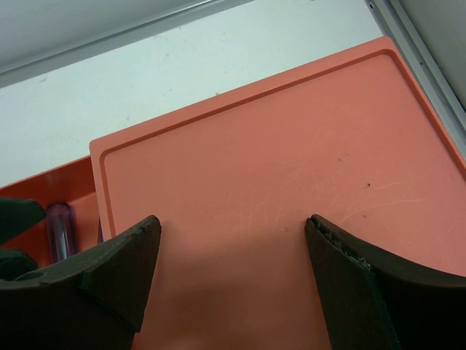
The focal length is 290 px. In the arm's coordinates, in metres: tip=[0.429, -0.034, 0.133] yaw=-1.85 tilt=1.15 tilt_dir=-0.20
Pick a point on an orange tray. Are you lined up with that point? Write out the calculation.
Orange tray: at (338, 138)
Spot straight below the gripper: (235, 223)
Error right in the picture ≈ 0.059 m
Error up in the picture ≈ 0.046 m
Picture right, in the arm's axes = (cos(yaw), sin(yaw)) = (cos(-1.85), sin(-1.85)) = (-0.276, -0.961)
Picture up, in the arm's axes = (-sin(yaw), cos(yaw)) = (0.961, -0.276)
Move = error right · picture right + error up · picture up = 0.059 · (-0.276, -0.961) + 0.046 · (0.961, -0.276) = (0.028, -0.069) m
Goal = tip + move = (0.429, -0.034) + (0.028, -0.069) = (0.457, -0.103) m
Distance to move = √(0.028² + (-0.069)²) = 0.074 m
Lined up (within 0.02 m)? 0.074 ≥ 0.02, so no
